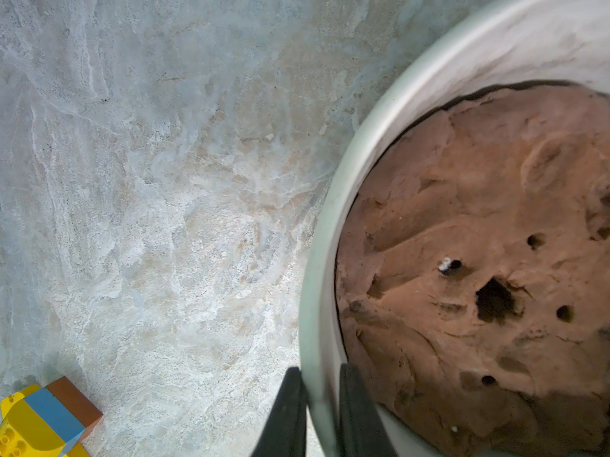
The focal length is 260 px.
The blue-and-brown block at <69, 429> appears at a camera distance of 265 millimeters.
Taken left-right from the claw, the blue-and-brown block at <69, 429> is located 263 millimeters to the left.
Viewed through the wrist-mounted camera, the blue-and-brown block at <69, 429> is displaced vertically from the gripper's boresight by 203 millimeters down.
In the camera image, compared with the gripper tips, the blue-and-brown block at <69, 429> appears lower.
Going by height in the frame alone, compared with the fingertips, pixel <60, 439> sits lower.
